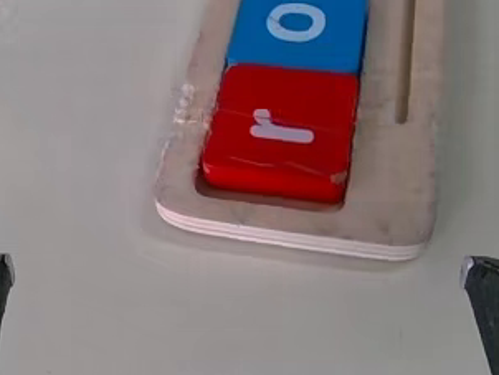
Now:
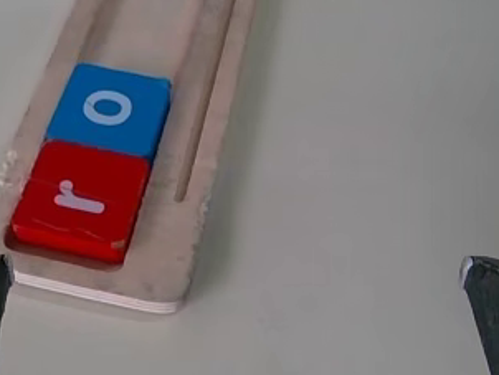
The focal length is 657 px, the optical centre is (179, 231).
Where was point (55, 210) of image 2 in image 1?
[253, 144]
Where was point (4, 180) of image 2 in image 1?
[184, 118]
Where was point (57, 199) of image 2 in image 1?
[253, 130]
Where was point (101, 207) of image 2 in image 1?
[309, 135]
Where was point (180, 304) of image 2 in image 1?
[426, 245]
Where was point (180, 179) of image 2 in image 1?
[397, 96]
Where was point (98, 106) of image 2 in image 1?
[284, 21]
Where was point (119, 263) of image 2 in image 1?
[340, 202]
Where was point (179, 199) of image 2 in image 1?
[401, 120]
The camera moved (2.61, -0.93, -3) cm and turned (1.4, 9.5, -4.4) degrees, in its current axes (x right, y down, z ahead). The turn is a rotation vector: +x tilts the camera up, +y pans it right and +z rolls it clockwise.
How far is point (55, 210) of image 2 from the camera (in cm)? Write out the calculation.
Match in image 1: (253, 144)
Lens distortion: small
Corrected for the turn = (253, 144) rotated by (-1.4, -9.5, 4.4) degrees = (150, 162)
Disparity in x = 150 - 55 = 95 px
Pixels from centre = 150 - 179 = -29 px
Depth = (focal length · move right - pixels from centre · move ahead) / disparity = (657 · 2.61 - (-29) · (-3)) / 95 = (1714.77 - 87) / 95 = 1627.77 / 95 = 17.1 cm
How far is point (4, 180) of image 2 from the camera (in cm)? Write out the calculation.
Match in image 1: (184, 118)
Lens distortion: small
Corrected for the turn = (184, 118) rotated by (-1.4, -9.5, 4.4) degrees = (83, 130)
Disparity in x = 83 - 4 = 79 px
Pixels from centre = 83 - 179 = -96 px
Depth = (focal length · move right - pixels from centre · move ahead) / disparity = (657 · 2.61 - (-96) · (-3)) / 79 = (1714.77 - 288) / 79 = 1426.77 / 79 = 18.1 cm
